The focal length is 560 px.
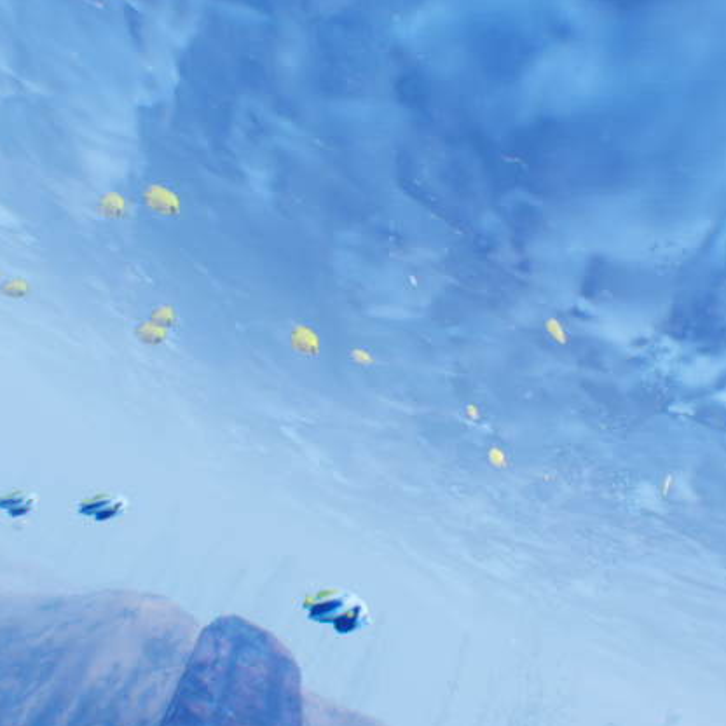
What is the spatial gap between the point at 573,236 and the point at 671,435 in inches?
284

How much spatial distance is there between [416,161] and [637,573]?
73.1 ft

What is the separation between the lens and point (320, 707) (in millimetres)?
10928

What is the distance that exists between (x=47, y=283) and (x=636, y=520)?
100 ft

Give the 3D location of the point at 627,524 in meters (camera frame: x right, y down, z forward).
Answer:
(10.39, 6.35, 20.53)

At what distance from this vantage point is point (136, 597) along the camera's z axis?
11.8m

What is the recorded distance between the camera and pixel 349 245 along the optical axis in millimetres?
14970

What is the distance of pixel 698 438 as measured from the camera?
45.7 feet

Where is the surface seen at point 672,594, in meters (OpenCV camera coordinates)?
(14.67, 10.97, 24.36)

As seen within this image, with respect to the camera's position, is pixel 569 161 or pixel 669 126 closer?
pixel 669 126

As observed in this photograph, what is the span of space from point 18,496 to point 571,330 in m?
11.2

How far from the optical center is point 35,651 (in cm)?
1025

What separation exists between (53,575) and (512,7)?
3559 cm

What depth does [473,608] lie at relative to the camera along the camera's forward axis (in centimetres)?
5474

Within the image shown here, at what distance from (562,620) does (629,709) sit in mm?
38427

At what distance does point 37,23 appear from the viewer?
1424cm

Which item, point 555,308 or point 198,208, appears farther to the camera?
point 198,208

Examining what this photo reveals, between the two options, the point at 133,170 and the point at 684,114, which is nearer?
the point at 684,114

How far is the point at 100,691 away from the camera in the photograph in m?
9.94

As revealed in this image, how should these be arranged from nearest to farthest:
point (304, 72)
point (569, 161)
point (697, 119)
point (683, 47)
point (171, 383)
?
point (683, 47)
point (697, 119)
point (569, 161)
point (304, 72)
point (171, 383)

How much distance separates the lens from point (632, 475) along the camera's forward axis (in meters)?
17.3

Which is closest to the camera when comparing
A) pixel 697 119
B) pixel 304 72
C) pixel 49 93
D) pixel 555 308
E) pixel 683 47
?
pixel 683 47

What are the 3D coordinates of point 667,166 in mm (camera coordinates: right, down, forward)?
(4973, -3189, 8692)
